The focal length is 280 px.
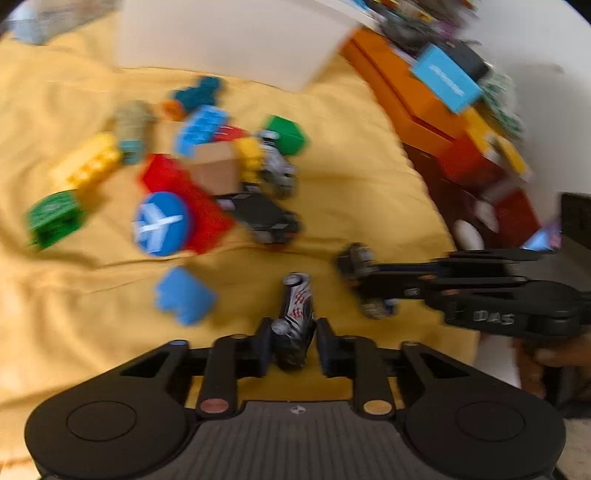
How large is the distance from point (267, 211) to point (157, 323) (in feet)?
0.343

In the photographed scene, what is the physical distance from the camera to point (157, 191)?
162mm

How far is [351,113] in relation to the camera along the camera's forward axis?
325 millimetres

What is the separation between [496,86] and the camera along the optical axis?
0.306 m

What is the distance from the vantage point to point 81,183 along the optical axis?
0.438 feet

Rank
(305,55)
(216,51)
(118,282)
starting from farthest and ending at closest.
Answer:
(305,55)
(216,51)
(118,282)

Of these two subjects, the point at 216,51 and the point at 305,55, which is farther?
the point at 305,55

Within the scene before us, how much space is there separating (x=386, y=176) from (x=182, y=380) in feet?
0.977

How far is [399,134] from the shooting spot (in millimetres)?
378

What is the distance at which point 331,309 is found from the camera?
0.199 meters

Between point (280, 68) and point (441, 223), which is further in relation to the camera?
point (441, 223)

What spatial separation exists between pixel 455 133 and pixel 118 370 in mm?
530

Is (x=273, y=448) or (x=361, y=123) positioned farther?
(x=361, y=123)

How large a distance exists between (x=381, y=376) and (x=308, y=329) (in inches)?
2.91

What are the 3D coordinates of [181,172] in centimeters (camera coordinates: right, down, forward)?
(-7.5, -5.9, 16.5)

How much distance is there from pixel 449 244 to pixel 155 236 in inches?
12.36

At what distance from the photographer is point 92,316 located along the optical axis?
0.123 m

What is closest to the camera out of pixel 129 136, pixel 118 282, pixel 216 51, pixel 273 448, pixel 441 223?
pixel 273 448

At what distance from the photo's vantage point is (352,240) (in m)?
0.235

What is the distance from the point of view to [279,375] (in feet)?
0.534

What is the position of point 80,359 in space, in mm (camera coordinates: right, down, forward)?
(-119, 54, 111)

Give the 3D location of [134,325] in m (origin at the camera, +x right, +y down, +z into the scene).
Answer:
(-0.091, 0.036, 0.135)

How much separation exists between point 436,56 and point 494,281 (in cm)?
35.4
